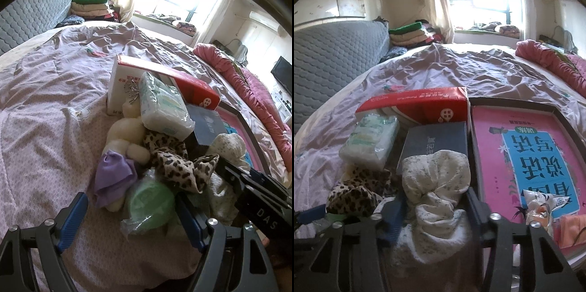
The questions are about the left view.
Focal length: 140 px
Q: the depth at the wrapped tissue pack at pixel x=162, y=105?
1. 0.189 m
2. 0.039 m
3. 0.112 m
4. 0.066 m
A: 3
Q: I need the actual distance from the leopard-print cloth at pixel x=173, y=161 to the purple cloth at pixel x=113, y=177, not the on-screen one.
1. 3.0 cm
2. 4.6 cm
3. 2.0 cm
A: 2
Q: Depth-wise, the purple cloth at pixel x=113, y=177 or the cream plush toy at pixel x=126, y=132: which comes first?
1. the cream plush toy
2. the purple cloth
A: 2
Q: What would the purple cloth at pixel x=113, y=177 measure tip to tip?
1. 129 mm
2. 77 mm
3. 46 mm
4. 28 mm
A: 3
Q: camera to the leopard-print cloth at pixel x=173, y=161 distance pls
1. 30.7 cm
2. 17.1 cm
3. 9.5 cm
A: 3
